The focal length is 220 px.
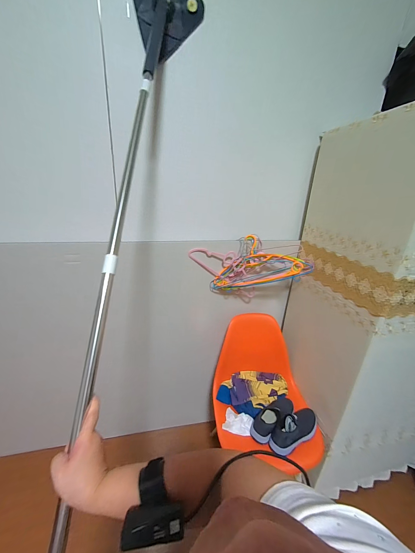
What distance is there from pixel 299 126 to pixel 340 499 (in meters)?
1.791

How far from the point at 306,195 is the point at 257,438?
112.4 centimetres

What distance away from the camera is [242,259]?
1002mm

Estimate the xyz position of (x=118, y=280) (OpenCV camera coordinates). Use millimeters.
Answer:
(-525, 24, 1292)

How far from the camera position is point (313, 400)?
1048 mm

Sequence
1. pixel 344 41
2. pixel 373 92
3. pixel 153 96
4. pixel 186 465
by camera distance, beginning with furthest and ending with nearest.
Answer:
pixel 373 92
pixel 344 41
pixel 153 96
pixel 186 465

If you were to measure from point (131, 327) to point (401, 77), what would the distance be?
1.858 meters

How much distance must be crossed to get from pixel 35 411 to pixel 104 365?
779mm

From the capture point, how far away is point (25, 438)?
1521 millimetres

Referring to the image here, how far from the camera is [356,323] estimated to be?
802 millimetres

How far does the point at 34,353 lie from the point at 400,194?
236.0 centimetres

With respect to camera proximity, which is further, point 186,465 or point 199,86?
point 199,86

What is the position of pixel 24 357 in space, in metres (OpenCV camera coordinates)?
(-1.392, 0.619, 1.676)

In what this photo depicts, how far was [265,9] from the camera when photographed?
82.0cm

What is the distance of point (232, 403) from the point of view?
41.78 inches

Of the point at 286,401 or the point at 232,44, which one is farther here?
the point at 286,401

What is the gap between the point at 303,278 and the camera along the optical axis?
3.568ft

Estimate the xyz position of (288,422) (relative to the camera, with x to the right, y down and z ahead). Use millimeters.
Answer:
(346, 626, 941)

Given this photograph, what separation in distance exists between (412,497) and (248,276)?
1.405 metres

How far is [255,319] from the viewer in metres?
1.201

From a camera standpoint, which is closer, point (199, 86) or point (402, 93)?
point (199, 86)

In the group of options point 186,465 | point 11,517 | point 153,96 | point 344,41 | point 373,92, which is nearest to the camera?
point 186,465

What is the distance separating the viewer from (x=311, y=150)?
100.7 centimetres
